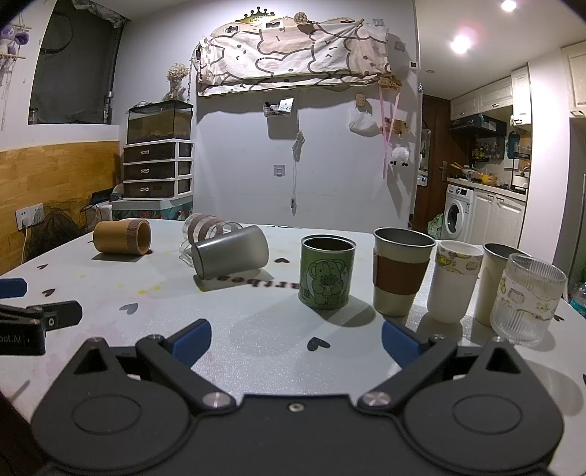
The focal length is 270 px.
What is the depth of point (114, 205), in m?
1.100
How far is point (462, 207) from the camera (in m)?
2.456
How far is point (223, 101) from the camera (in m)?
1.169
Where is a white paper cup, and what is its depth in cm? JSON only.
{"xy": [458, 260], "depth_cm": 27.8}
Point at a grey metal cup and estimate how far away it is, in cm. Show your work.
Location: (241, 250)
Endpoints: (193, 262), (267, 243)
Size in the image = sqrt((267 - 193)**2 + (262 - 243)**2) = 76 px
Real size ~ 12.1 cm
Distance from the camera = focal length * real size / size in the image = 270 * 12.1 / 76 = 43.0 cm
